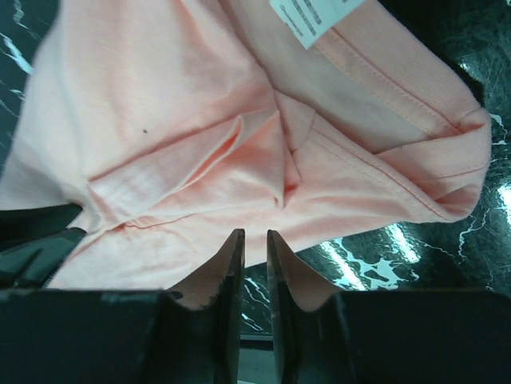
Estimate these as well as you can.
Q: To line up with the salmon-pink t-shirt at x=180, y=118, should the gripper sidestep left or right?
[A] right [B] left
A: [B] left
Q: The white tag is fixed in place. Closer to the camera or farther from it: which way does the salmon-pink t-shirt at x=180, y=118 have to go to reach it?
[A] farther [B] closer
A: [B] closer
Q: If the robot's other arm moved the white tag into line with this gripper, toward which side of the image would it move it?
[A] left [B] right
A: [A] left
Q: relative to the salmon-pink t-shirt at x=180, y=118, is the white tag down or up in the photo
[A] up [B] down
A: [A] up
